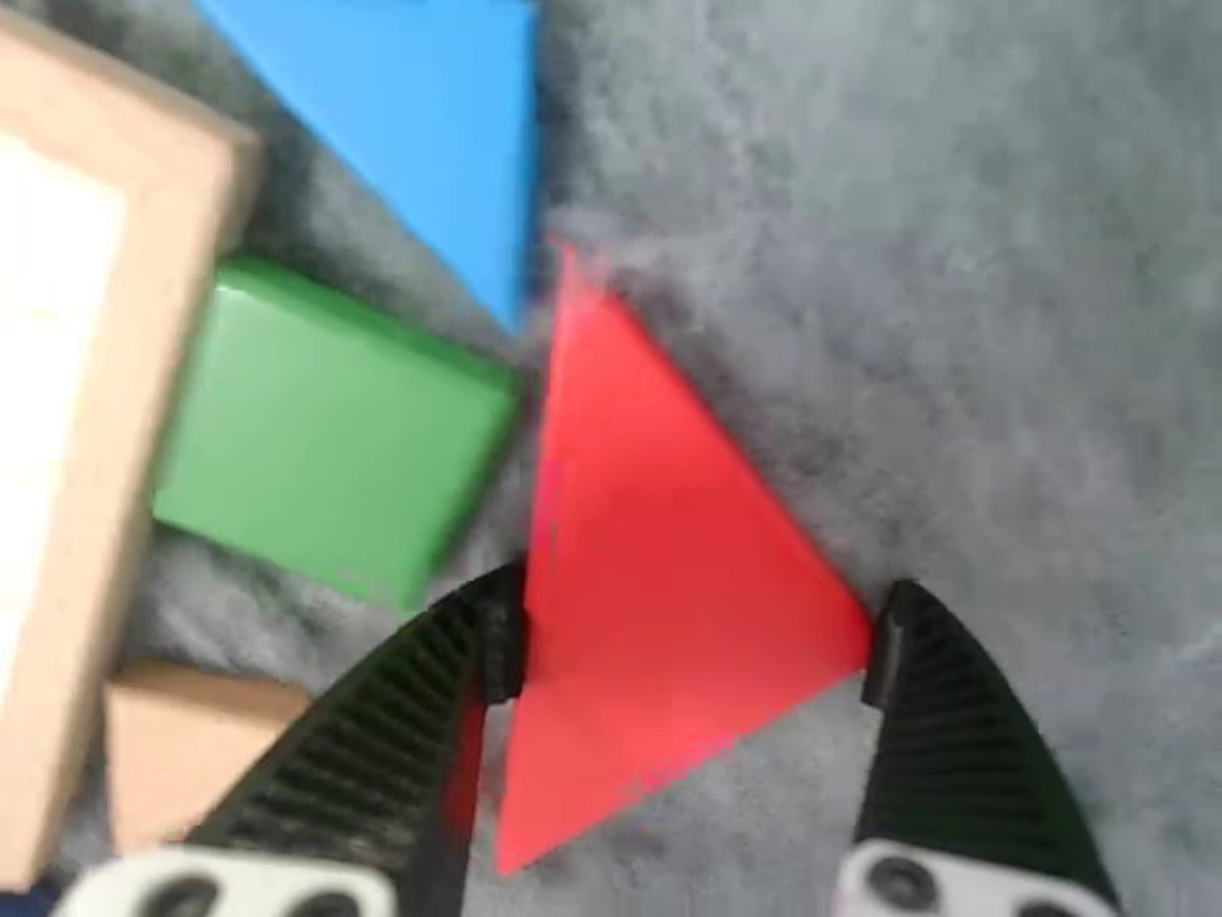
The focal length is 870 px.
How wide does the hand have to open to take the green square seen at 333,438? Tell me briefly.
Answer:
The physical width of the green square seen at 333,438 comes out to 3.6 centimetres.
